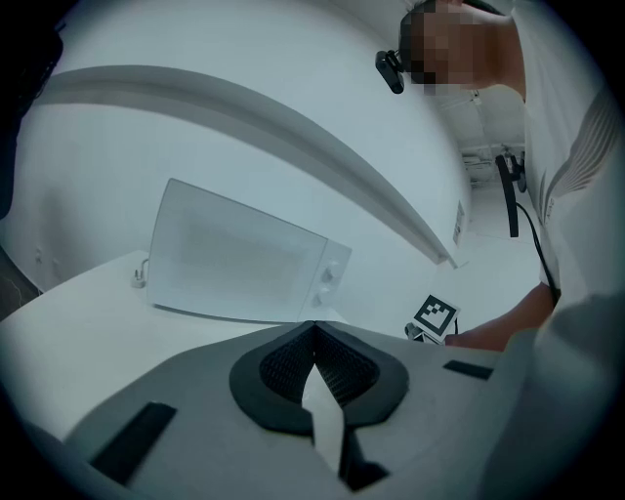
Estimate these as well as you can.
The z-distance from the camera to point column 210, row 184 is 54.1 centimeters.
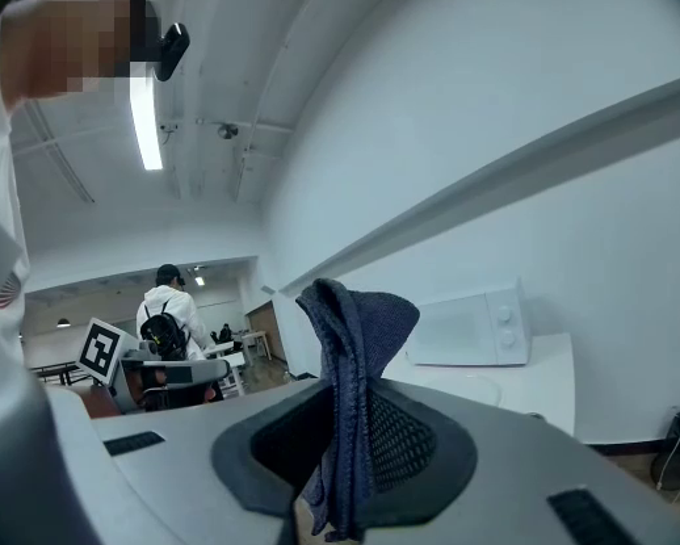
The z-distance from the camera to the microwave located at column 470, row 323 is 56.9 centimeters.
